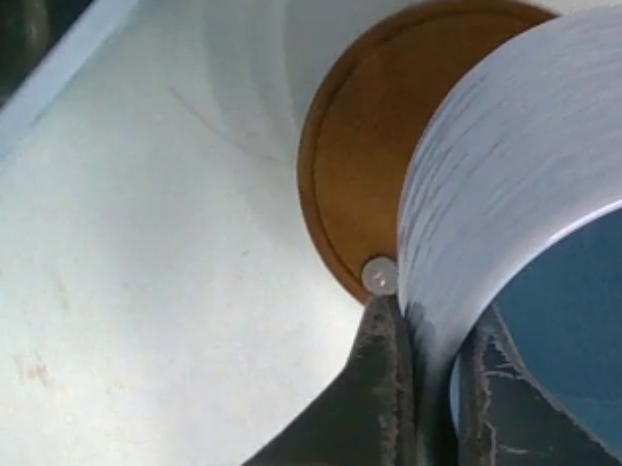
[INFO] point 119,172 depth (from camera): 27.2 centimetres
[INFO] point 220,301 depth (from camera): 28.3 centimetres
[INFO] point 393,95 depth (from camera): 22.8 centimetres
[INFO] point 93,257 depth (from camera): 28.2 centimetres
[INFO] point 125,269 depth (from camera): 28.3 centimetres
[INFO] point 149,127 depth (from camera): 26.6 centimetres
